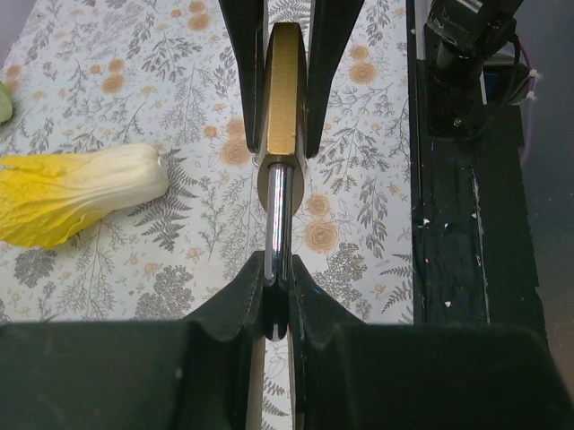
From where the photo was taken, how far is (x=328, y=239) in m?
0.431

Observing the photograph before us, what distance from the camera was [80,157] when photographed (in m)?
0.436

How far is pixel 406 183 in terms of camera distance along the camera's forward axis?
1.454ft

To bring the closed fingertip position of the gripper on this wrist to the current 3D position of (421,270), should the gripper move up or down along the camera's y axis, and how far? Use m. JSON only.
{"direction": "down", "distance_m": 0.042}

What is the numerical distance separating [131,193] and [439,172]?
388mm

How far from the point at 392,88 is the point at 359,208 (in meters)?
0.194

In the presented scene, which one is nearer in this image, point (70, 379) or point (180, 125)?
point (70, 379)

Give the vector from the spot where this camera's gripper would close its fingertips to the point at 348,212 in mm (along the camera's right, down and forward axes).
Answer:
(87, -25, 291)

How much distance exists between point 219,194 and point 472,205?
31.9 cm

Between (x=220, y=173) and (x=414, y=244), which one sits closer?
(x=414, y=244)

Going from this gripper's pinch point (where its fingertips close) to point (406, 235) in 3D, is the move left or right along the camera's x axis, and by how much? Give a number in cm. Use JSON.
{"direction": "right", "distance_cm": 15.3}

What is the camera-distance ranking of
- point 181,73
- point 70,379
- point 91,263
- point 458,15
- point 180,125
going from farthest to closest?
point 181,73 > point 180,125 > point 91,263 > point 458,15 > point 70,379

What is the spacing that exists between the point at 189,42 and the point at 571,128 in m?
0.574

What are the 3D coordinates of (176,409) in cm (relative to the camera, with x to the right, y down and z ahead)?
(-1.0, 1.9, 3.5)

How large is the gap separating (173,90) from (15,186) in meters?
0.263

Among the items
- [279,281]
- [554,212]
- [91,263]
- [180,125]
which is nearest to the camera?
[279,281]

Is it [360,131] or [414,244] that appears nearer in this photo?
[414,244]

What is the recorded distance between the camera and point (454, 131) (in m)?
0.455

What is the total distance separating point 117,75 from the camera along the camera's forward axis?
1.916 feet

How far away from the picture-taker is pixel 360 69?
520 mm

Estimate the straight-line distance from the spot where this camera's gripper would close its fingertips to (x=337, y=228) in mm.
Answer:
294

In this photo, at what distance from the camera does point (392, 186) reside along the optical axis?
0.444 meters

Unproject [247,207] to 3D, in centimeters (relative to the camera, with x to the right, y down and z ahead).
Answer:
(-4.3, -1.4, 46.2)

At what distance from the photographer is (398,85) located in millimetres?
500

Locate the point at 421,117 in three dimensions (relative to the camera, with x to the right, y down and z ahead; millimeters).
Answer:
(192, -137, 476)

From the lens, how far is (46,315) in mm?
445
